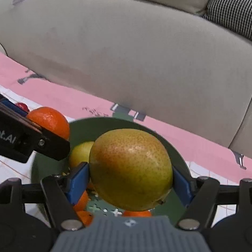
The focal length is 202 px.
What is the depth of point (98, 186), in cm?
12.8
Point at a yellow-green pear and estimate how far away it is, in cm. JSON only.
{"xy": [131, 170], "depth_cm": 11.6}
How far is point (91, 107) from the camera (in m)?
0.46
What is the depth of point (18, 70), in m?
0.52
